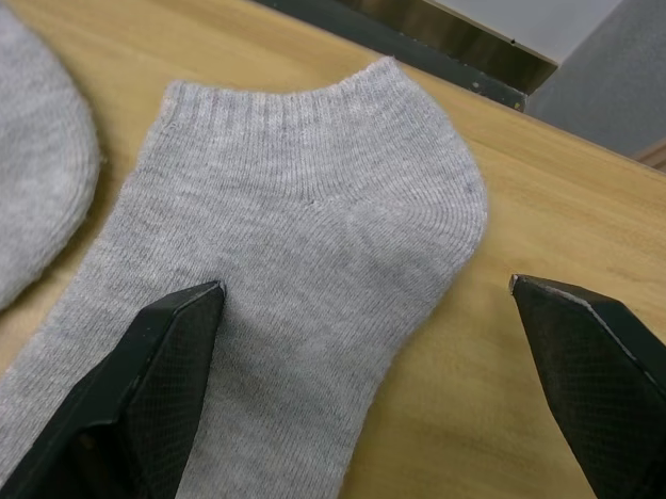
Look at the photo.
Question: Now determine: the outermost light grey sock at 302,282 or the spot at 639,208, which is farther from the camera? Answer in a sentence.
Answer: Between the outermost light grey sock at 302,282 and the spot at 639,208, the object deeper in the scene is the spot at 639,208.

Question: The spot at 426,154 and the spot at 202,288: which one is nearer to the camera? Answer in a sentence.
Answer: Comparing how far the spot at 426,154 and the spot at 202,288 are from the camera, the nearer is the spot at 202,288.

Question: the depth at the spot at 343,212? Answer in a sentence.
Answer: The estimated depth of the spot at 343,212 from the camera is 11.8 centimetres.

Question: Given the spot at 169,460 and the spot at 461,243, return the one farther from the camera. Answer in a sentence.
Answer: When the spot at 169,460 and the spot at 461,243 are compared by camera distance, the farther is the spot at 461,243.

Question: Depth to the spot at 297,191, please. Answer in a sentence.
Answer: Seen from the camera, the spot at 297,191 lies at a depth of 11.8 centimetres.

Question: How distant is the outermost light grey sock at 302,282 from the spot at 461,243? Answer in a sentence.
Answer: The segment joining the spot at 461,243 and the outermost light grey sock at 302,282 has a length of 4.7 centimetres.

